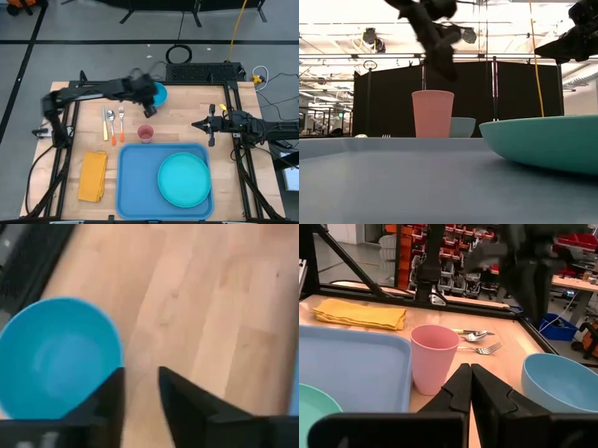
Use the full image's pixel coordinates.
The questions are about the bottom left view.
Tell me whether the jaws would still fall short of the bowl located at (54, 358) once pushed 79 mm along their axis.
Yep
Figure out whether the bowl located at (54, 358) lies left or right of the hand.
Left
